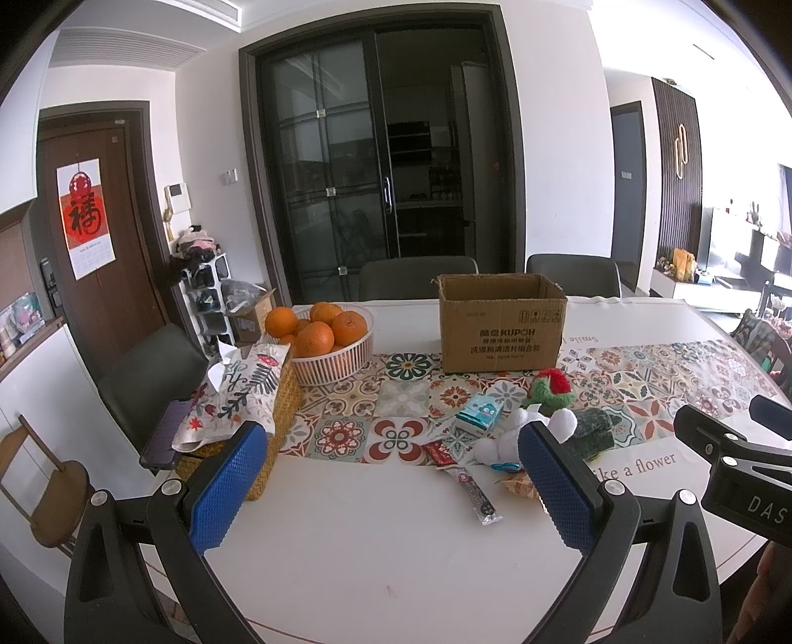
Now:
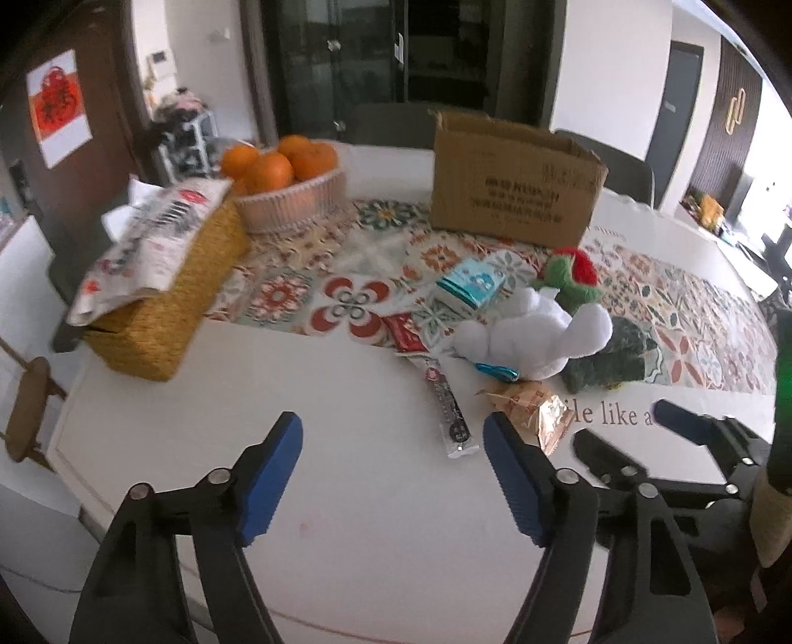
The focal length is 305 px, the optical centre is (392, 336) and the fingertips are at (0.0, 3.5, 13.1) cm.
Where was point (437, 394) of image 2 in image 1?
[468, 489]
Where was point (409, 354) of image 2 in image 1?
[445, 467]
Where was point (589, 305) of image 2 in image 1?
[559, 411]
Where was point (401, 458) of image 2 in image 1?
[451, 532]
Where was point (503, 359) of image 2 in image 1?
[509, 458]
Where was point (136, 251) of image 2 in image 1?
[241, 403]
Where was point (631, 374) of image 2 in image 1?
[604, 446]
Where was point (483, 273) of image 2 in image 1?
[487, 403]
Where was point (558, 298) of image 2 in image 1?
[541, 409]
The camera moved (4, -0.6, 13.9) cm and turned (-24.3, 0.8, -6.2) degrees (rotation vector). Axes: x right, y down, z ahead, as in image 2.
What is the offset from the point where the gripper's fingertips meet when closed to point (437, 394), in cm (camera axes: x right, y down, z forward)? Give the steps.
In image 1: (468, 489)
Lens distortion: too large to triangulate
Depth ≈ 25.4 cm
Right of the camera = (x − centre x) × depth / focal length = (437 − 392) × 25.4 / 305 = 3.7 cm
Down from the camera = (y − centre y) × depth / focal length = (394 − 336) × 25.4 / 305 = 4.8 cm
From the fingertips = (right, down, depth) − fingertips = (3.7, 4.8, 25.4) − (0.0, 3.5, 13.1) = (3.7, 1.3, 12.3) cm
Between the fingers? no
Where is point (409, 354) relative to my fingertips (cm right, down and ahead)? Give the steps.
In image 1: (445, 467)
Lens distortion: too large to triangulate
Depth ≈ 28.3 cm
Right of the camera = (x − centre x) × depth / focal length = (409 − 392) × 28.3 / 305 = 1.6 cm
Down from the camera = (y − centre y) × depth / focal length = (354 − 336) × 28.3 / 305 = 1.7 cm
From the fingertips = (right, down, depth) − fingertips = (1.6, 1.7, 28.3) − (0.0, 3.5, 13.1) = (1.6, -1.8, 15.2) cm
Between the fingers? no
